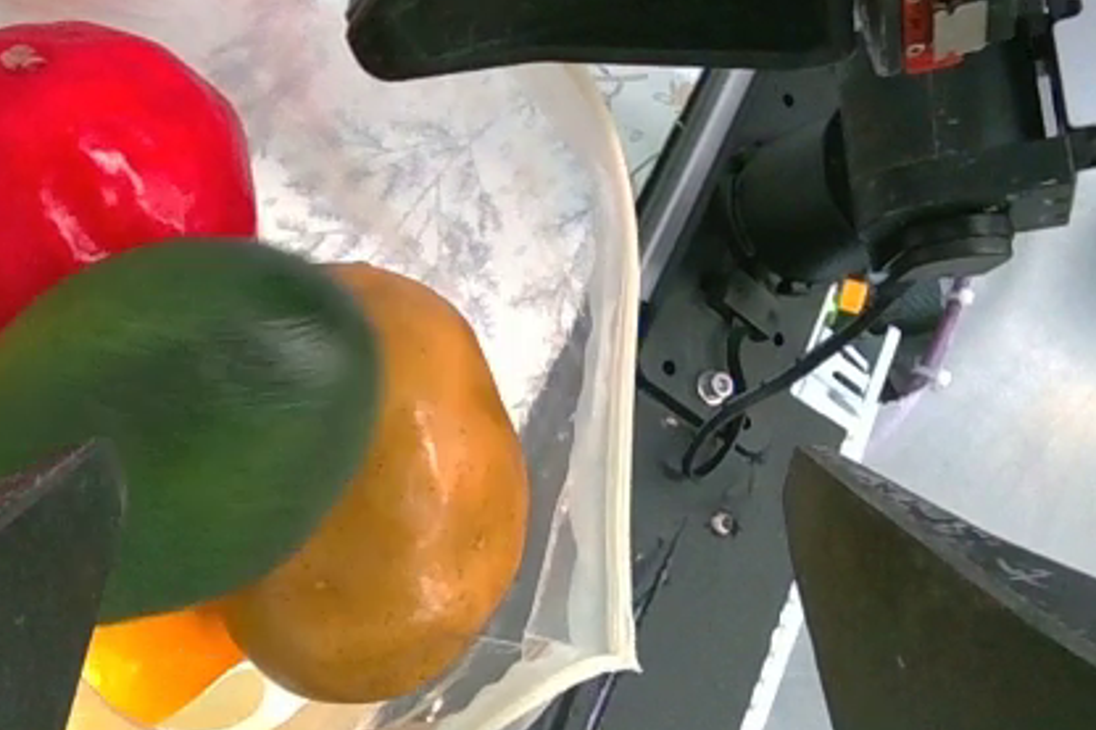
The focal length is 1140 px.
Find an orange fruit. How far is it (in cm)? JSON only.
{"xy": [159, 657], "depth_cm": 22.6}
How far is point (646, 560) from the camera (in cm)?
42.9
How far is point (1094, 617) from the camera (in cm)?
8.8
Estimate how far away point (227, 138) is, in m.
0.223
